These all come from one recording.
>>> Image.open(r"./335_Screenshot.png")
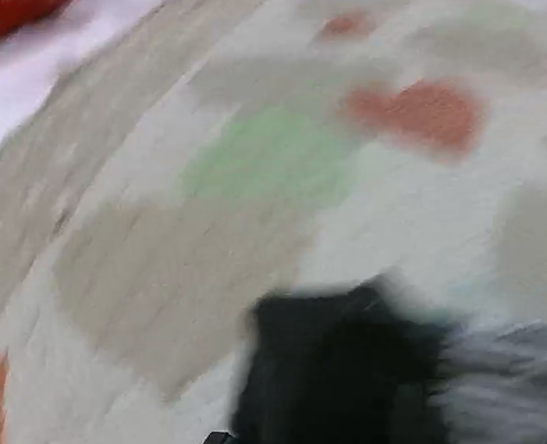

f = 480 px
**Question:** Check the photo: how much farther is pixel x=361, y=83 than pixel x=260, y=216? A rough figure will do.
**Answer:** I'd say 8 cm.

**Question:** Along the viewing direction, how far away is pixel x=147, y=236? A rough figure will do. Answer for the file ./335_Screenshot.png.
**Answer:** 23 cm, roughly.

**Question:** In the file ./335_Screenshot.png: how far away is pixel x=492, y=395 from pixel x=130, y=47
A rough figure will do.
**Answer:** About 36 cm, straight-line.

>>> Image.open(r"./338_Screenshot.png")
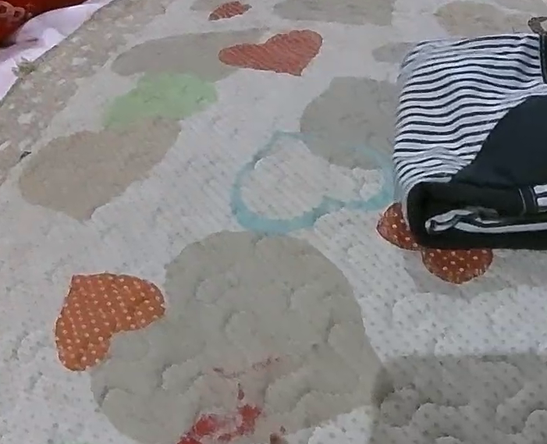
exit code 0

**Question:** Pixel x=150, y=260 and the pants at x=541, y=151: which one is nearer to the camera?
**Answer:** The closer one is the pants at x=541, y=151.

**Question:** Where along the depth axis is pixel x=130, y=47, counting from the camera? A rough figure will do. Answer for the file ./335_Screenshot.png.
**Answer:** 37 cm.

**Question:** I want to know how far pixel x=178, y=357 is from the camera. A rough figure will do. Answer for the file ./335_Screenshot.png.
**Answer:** Roughly 18 cm.

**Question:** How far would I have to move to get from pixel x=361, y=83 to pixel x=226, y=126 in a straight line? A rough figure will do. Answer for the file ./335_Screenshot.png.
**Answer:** Somewhere around 10 cm.

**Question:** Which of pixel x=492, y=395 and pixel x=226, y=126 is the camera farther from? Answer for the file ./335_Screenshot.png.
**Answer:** It's pixel x=226, y=126.

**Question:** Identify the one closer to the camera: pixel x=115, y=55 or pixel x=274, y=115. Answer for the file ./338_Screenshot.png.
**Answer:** It's pixel x=274, y=115.

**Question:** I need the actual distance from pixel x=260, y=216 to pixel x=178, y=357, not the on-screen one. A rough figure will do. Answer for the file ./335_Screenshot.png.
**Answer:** Just about 8 cm.

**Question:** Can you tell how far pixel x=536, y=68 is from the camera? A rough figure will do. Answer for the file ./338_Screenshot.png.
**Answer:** I'd estimate 25 cm.

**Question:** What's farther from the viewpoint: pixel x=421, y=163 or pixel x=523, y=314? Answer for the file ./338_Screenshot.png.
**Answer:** Probably pixel x=421, y=163.

